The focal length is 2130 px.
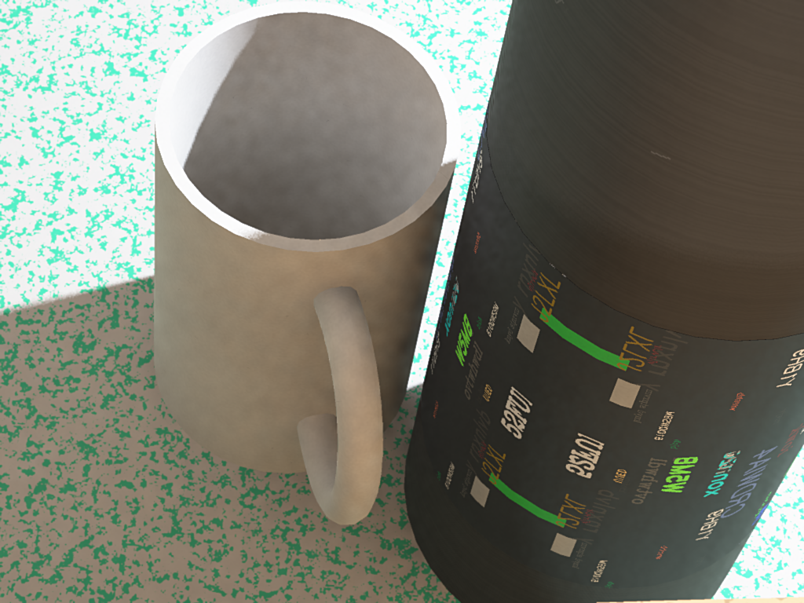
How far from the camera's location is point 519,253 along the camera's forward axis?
403 mm

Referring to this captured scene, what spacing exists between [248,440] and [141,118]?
0.369ft

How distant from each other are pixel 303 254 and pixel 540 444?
6.4cm

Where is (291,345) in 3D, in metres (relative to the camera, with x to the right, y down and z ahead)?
(-0.025, 0.010, 0.484)

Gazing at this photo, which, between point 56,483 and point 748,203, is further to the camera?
point 56,483

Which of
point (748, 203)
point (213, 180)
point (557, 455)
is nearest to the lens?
point (748, 203)

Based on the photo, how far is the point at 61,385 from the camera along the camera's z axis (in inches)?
21.50

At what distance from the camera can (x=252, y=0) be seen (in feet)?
2.022

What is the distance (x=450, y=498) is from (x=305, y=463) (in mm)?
39

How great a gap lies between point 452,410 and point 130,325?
12.0 cm

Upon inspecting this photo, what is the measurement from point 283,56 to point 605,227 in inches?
5.64

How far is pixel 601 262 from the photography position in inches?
15.09

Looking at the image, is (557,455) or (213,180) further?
(213,180)

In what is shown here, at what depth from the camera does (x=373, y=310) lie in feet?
1.573

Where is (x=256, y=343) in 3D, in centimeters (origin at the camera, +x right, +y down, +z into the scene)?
(-3.3, 1.0, 48.5)

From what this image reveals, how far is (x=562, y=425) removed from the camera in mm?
433

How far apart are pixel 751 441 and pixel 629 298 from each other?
61 millimetres

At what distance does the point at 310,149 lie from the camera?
52.8 cm

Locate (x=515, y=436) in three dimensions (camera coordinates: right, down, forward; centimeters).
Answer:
(2.4, 2.8, 44.9)

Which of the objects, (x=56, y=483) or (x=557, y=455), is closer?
(x=557, y=455)

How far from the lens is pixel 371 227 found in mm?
544

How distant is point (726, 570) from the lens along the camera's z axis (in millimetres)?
517

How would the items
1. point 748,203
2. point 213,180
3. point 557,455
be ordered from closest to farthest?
point 748,203
point 557,455
point 213,180
